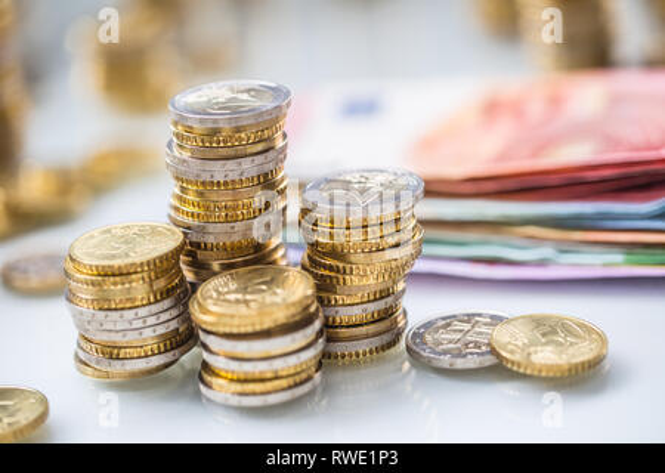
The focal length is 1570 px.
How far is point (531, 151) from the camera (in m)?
0.390
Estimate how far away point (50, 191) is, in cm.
43.4
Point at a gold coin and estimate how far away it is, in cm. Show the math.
Location: (251, 297)
Endpoints: (189, 308), (314, 287)
Apparent span = sqrt((314 - 189)**2 + (308 - 287)**2) = 127 px
True span ~ 2.5 cm
Distance = focal length * true span / apparent span = 1570 * 2.5 / 127 = 30.9 cm
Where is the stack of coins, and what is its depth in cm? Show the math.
Location: (229, 175)
Endpoints: (225, 269), (232, 82)
Apparent span = sqrt((232 - 225)**2 + (269 - 82)**2) = 187 px
True span ~ 3.9 cm
Distance = focal length * true span / apparent span = 1570 * 3.9 / 187 = 32.7 cm
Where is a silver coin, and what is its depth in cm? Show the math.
Location: (129, 312)
Endpoints: (74, 317), (188, 297)
Apparent span = sqrt((188 - 74)**2 + (317 - 297)**2) = 116 px
True span ~ 2.3 cm
Distance = focal length * true span / apparent span = 1570 * 2.3 / 116 = 31.1 cm
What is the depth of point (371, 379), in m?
0.325
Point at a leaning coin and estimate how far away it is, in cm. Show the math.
Location: (548, 345)
Endpoints: (489, 342), (606, 348)
Apparent span = sqrt((606 - 489)**2 + (348 - 342)**2) = 117 px
True span ~ 2.4 cm
Distance = focal length * true span / apparent span = 1570 * 2.4 / 117 = 32.2 cm
